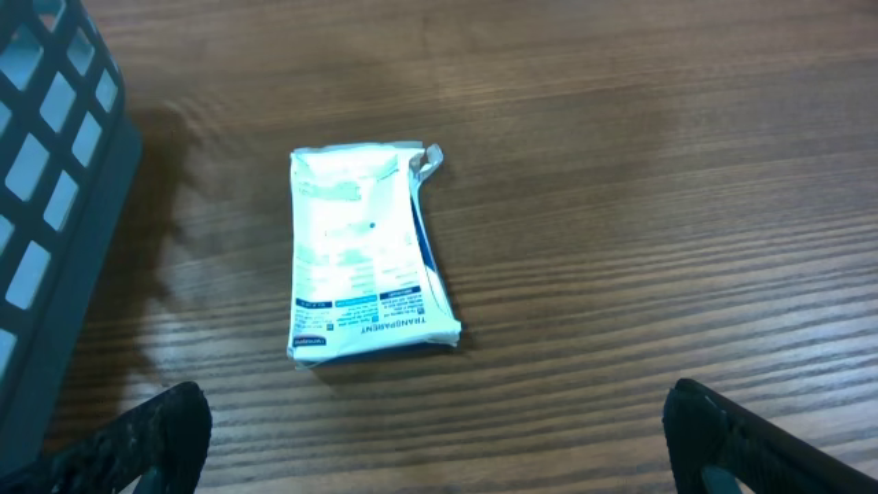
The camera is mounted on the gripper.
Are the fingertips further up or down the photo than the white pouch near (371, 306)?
Down.
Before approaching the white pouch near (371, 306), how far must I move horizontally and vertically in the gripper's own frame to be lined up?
3.1 centimeters left; 4.2 centimeters down.
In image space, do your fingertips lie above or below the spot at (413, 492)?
Above.
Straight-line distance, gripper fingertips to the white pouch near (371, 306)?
11.5 centimeters.
